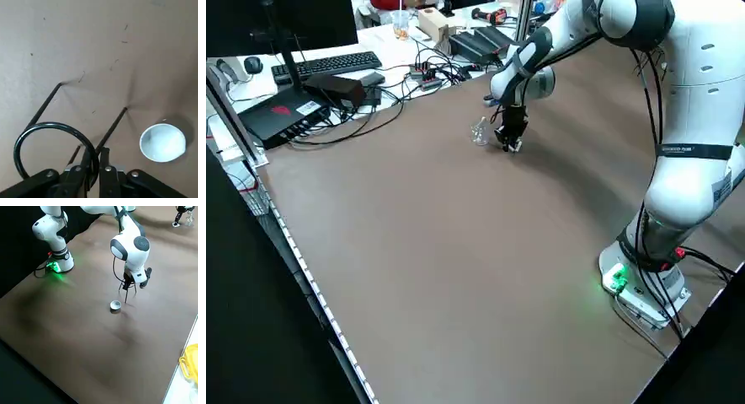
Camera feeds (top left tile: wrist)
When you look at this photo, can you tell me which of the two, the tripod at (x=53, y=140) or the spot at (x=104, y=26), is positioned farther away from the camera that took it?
tripod at (x=53, y=140)
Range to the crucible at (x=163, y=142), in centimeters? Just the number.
24.6
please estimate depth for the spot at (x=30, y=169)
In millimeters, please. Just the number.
326
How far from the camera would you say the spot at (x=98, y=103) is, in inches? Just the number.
10.1
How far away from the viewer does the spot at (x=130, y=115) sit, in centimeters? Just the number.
25.2
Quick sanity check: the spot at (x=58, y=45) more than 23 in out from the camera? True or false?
False
